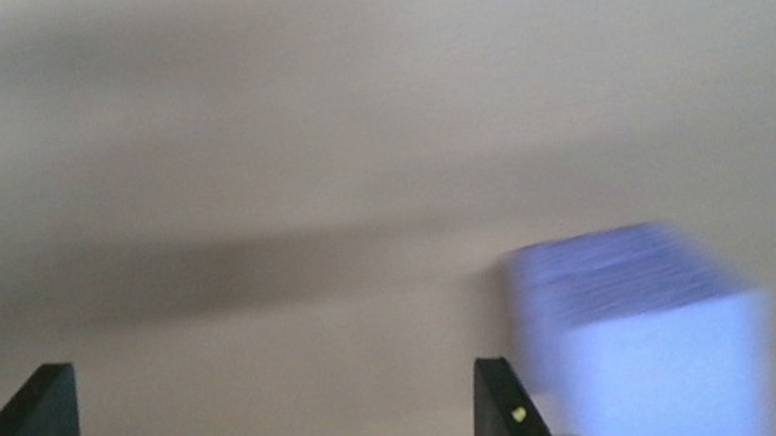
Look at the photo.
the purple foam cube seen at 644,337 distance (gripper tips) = 13 centimeters
